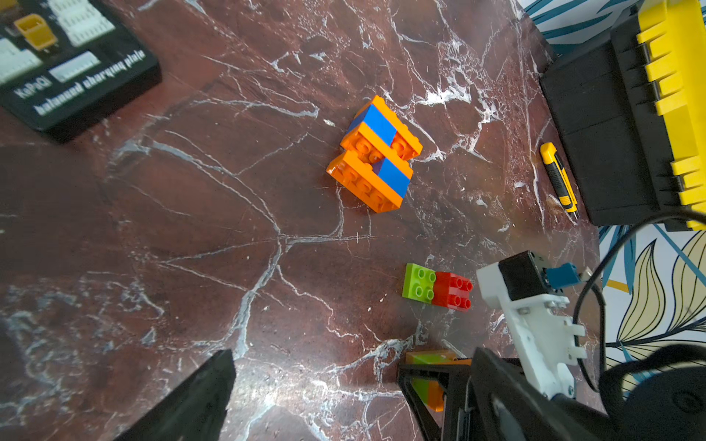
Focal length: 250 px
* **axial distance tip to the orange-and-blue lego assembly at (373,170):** 0.145 metres
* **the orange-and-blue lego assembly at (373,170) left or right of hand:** Right
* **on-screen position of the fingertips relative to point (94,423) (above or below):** Above
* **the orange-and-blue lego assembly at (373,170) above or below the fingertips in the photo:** Above
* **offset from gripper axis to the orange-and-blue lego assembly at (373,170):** Right: 0.019 metres / up: 0.028 metres
